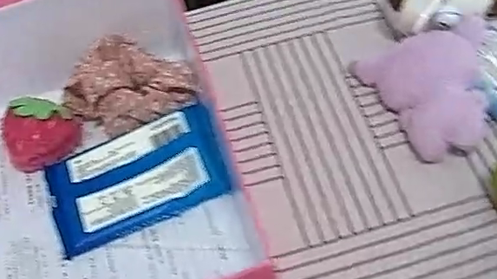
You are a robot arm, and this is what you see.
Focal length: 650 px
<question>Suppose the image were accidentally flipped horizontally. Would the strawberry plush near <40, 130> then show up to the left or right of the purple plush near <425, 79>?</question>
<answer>right</answer>
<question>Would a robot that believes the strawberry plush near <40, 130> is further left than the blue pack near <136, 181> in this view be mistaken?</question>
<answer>no</answer>
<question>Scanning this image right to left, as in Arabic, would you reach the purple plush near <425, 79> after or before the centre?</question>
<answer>before</answer>
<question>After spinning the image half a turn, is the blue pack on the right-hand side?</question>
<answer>yes</answer>
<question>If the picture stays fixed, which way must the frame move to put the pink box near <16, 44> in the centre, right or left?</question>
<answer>left</answer>
